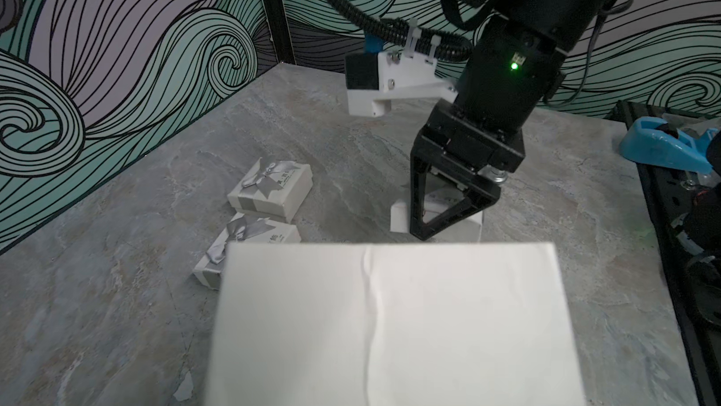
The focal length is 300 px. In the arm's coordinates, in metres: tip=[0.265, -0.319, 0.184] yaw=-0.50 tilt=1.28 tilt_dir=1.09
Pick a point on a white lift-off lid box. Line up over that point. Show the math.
White lift-off lid box: pixel (372, 344)
Spot straight below the gripper: (389, 362)
Offset right in the image ≈ -0.002 m
Offset up in the image ≈ -0.010 m (measured in the arm's xy plane; from this camera angle, the point appears above the landing spot)
Image right, in the arm's axes = (cos(yaw), sin(yaw)) = (cos(-0.50), sin(-0.50)) = (0.878, -0.479)
Image up, in the arm's axes = (-sin(yaw), cos(yaw)) = (0.479, 0.878)
Move = offset right · image right + offset up · image up = -0.002 · (0.878, -0.479) + (-0.010) · (0.479, 0.878) = (-0.007, -0.008) m
Target = tip + move = (0.265, -0.319) + (-0.007, -0.008) = (0.258, -0.327) m
Distance to move = √((-0.007)² + (-0.008)²) = 0.011 m
Lined up to begin with (within 0.02 m)? 0.011 < 0.02, so yes
